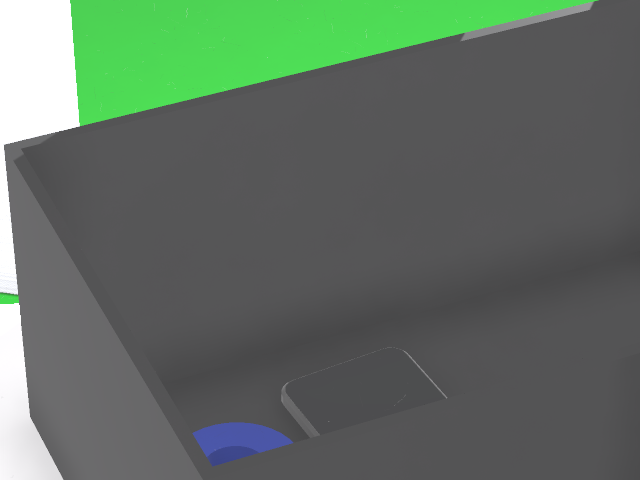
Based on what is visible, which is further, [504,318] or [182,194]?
[504,318]

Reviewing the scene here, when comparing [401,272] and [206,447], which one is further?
[401,272]

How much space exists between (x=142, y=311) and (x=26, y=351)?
0.062 meters

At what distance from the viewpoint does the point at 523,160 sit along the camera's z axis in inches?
54.17

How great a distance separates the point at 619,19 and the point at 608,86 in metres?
0.040

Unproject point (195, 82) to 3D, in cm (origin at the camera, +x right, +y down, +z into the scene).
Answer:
(-14.6, -18.4, 305.6)

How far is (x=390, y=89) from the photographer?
1.312 m

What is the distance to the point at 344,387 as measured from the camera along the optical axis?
1.344 meters

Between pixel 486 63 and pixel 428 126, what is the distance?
0.143ft

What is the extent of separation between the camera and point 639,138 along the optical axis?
140.1 cm

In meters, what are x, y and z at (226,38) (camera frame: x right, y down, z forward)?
(-0.112, -0.241, 3.133)

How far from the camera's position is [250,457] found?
3.486 feet

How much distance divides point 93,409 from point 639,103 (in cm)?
36.2

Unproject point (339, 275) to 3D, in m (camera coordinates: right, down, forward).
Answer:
(0.010, 0.019, 1.368)

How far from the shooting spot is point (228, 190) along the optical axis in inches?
51.43

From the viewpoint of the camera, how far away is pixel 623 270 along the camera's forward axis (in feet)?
4.709

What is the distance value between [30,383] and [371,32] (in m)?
1.858

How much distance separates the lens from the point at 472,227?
138.8cm

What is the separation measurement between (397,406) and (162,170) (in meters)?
0.174

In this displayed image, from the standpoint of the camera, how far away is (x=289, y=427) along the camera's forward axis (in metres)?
1.332
